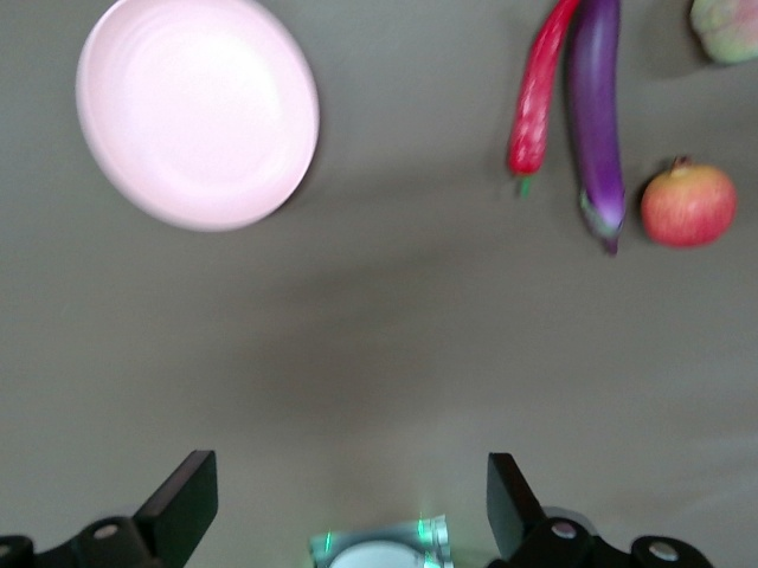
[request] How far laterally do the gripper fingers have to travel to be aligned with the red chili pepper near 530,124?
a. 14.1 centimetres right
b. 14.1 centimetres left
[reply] a.
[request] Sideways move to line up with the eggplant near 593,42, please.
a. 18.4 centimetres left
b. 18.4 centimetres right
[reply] b.
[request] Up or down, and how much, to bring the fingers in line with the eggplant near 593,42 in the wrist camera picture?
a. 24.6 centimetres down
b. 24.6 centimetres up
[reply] b.
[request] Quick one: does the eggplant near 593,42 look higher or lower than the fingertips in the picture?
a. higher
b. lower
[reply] a.
